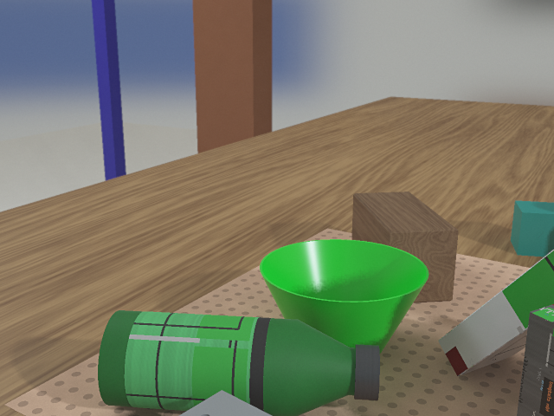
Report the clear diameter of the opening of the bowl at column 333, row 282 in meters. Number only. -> 0.110
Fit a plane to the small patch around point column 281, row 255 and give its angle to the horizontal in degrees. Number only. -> 66
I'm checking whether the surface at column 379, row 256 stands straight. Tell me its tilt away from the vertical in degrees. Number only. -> 24
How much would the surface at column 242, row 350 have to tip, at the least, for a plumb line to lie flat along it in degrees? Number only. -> 46
